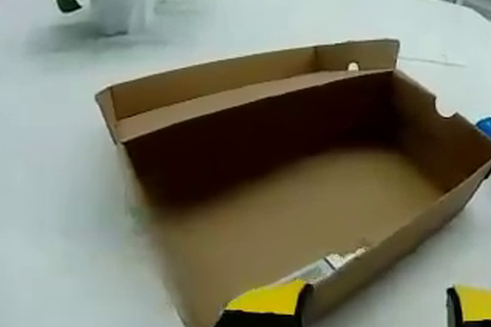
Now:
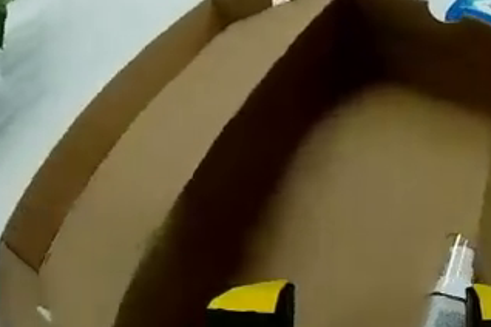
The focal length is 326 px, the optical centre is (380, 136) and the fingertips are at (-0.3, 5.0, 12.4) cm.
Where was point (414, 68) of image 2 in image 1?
[410, 145]
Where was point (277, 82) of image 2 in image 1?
[299, 103]
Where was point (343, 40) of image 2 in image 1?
[373, 107]
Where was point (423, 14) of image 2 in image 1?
[429, 106]
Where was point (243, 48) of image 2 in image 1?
[304, 80]
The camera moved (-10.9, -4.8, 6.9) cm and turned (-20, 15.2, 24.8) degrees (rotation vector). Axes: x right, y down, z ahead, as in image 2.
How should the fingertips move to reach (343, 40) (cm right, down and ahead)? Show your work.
In image 1: (373, 107)
Lens distortion: small
Without the rotation = (373, 107) rotated by (20, -15.2, -24.8) degrees = (240, 9)
Disparity in x = 240 - 343 = -103 px
Pixels from centre = 240 - 380 = -140 px
Depth = (focal length * move right - pixels from centre * move ahead) / disparity = (326 * (-10.9) - (-140) * 6.9) / (-103) = (-3553.4 - (-966)) / (-103) = -2587.4 / (-103) = 25.1 cm
Right of the camera ~ -2.9 cm
Down from the camera ~ -7.6 cm
Offset = (right, down, depth) - fingertips = (-2.9, -7.6, 25.1) - (-0.3, 5.0, 12.4) = (-2.6, -12.6, 12.7) cm
Between the fingers? no
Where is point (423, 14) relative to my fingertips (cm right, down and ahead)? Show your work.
In image 1: (429, 106)
Lens distortion: small
Without the rotation = (429, 106) rotated by (20, -15.2, -24.8) degrees = (299, -16)
Disparity in x = 299 - 423 = -124 px
Pixels from centre = 299 - 380 = -81 px
Depth = (focal length * move right - pixels from centre * move ahead) / disparity = (326 * (-10.9) - (-81) * 6.9) / (-124) = (-3553.4 - (-558.9)) / (-124) = -2994.5 / (-124) = 24.1 cm
Right of the camera ~ 3.4 cm
Down from the camera ~ -9.5 cm
Offset = (right, down, depth) - fingertips = (3.4, -9.5, 24.1) - (-0.3, 5.0, 12.4) = (3.7, -14.5, 11.7) cm
Between the fingers? no
